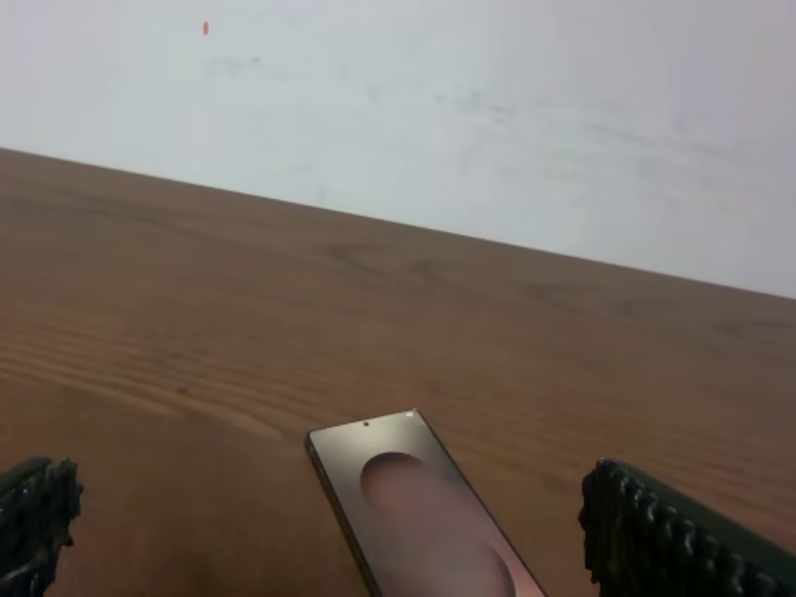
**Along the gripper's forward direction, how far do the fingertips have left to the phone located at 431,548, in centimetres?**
The phone located at 431,548: 11.2 cm.

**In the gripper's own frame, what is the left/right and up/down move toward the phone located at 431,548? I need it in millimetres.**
Move 50 mm right and 153 mm down.

